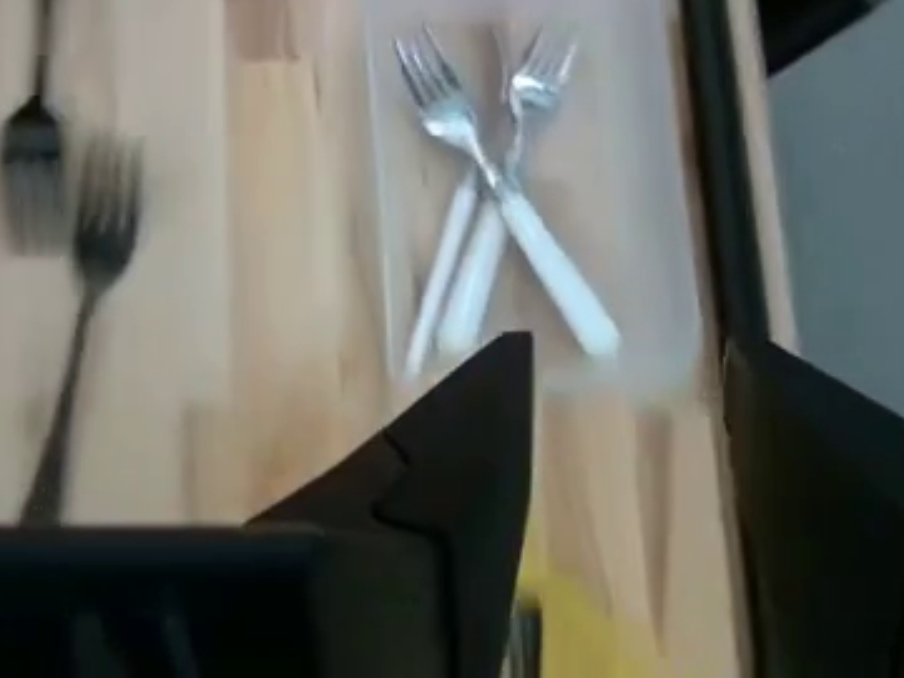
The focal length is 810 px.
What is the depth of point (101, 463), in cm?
31.6
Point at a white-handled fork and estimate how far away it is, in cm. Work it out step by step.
Location: (438, 96)
Opposite edges: (399, 38), (602, 355)
Span in pixels = √((602 − 399)² + (355 − 38)²) = 376 px
Physical span ≈ 17.5 cm
Distance = focal length × physical span ÷ span in pixels = 810 × 17.5 ÷ 376 = 37.7 cm
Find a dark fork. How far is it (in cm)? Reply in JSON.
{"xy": [31, 134], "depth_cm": 32.2}
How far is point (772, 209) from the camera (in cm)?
41.5
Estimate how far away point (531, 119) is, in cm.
39.0
